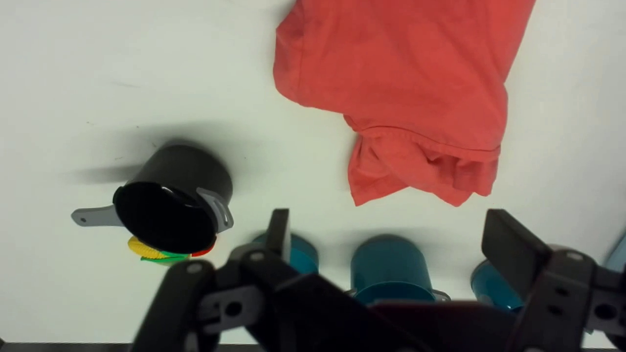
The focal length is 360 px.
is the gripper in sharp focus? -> No, the gripper parts at the bottom look blurry.
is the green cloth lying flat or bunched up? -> There's no green cloth, the one here is red, and its lower end is bunched up.
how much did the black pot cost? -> Can't tell, nothing in the photo shows its price.
I want to know how far the towel located at (411, 64) is from the camera. No need to be exact. -> 33 cm
